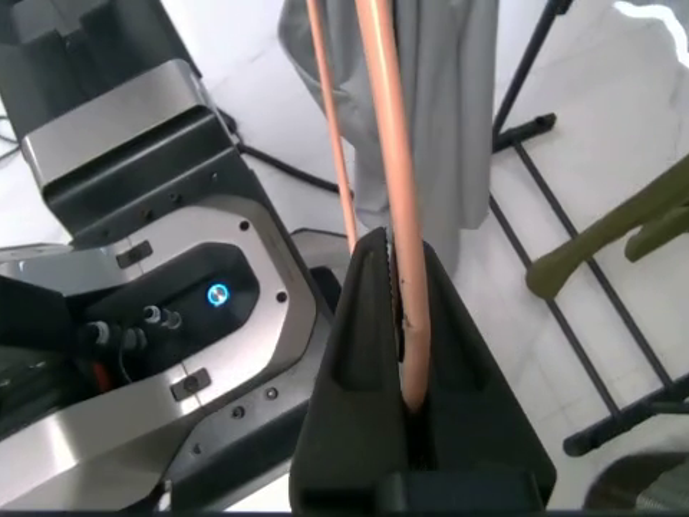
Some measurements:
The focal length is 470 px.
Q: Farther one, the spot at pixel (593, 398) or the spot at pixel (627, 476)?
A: The spot at pixel (593, 398).
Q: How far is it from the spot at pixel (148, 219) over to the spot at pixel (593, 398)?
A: I'd say 41.0 inches.
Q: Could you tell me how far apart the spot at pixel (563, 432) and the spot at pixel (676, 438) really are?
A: My estimate is 9.9 inches.
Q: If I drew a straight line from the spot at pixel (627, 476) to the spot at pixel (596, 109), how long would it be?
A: Just about 36.2 inches.
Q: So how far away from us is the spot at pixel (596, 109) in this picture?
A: Its depth is about 49.1 inches.
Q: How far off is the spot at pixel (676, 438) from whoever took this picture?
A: It's about 39.4 inches away.
